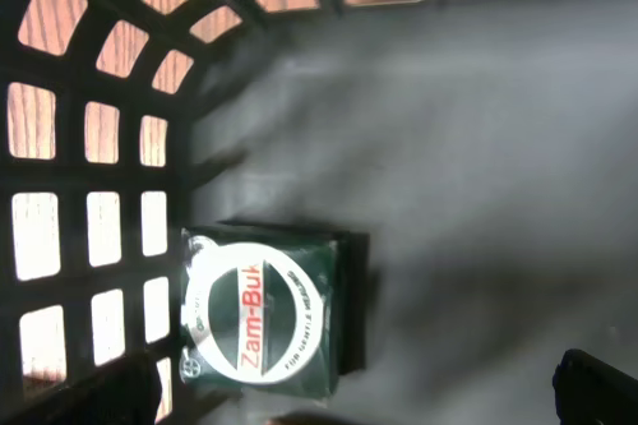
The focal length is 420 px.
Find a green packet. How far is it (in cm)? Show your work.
Position in the image: (263, 281)
Endpoints: (253, 386), (267, 229)
Span in pixels = √((267 - 253)² + (386 - 229)²) = 158 px
True span ≈ 6.2 cm
Depth = focal length × true span / span in pixels = 420 × 6.2 / 158 = 16.5 cm
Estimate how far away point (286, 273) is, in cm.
15.5
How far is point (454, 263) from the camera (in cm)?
16.5
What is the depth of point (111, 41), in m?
0.130
